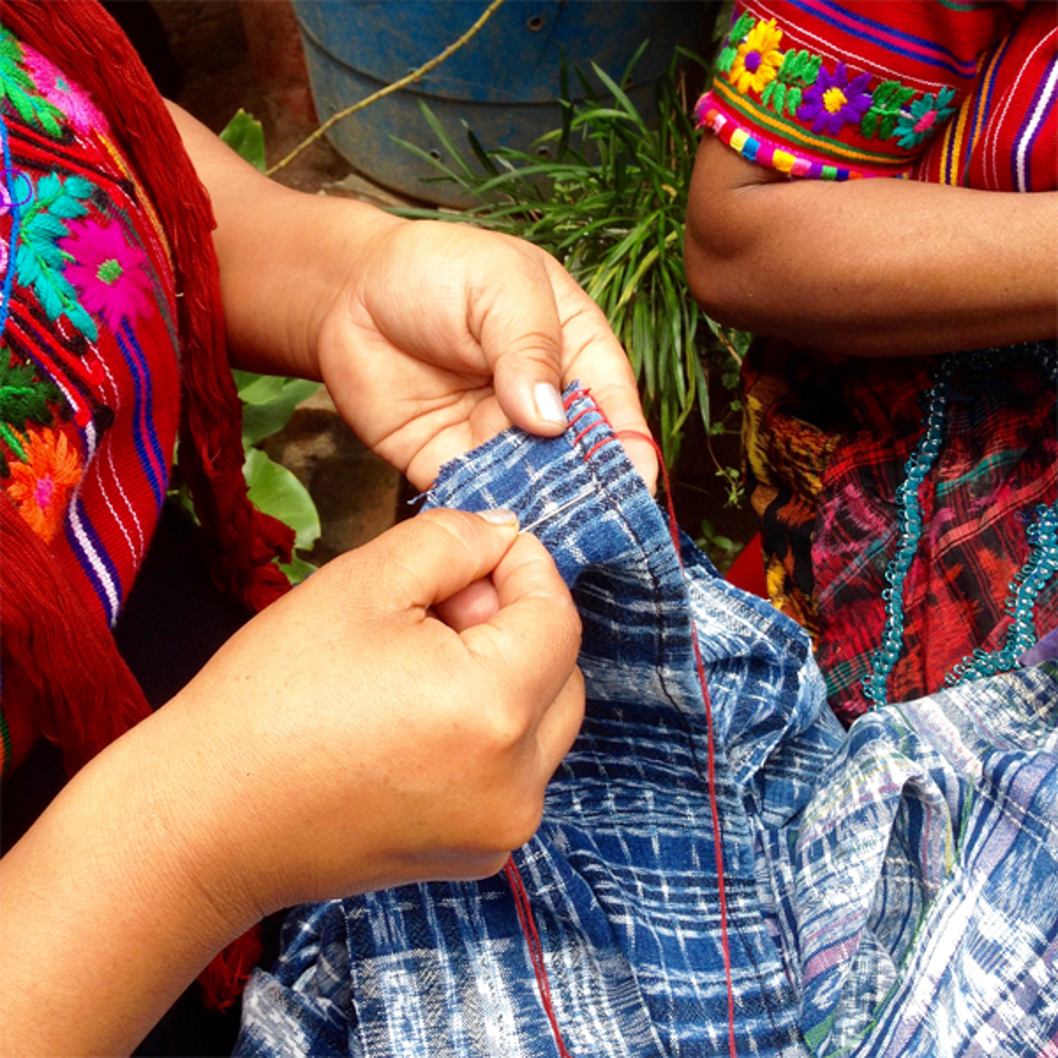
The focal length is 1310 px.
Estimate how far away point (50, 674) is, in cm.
28.9
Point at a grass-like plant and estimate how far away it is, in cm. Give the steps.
Pixel: (616, 231)
Opposite edges: (563, 73), (736, 496)
Span in pixels = sqrt((736 - 563)**2 + (496 - 73)**2) = 457 px
Actual span ~ 23.2 cm
Distance from the camera = focal length * actual span / span in pixels = 1310 * 23.2 / 457 = 66.5 cm
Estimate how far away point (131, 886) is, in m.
0.272
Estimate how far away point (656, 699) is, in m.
0.351
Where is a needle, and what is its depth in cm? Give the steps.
Pixel: (554, 514)
Opposite edges: (519, 535), (589, 492)
Span in pixels = sqrt((589 - 519)**2 + (535 - 492)**2) = 82 px
Actual span ~ 2.1 cm
Distance from the camera = focal length * actual span / span in pixels = 1310 * 2.1 / 82 = 33.5 cm
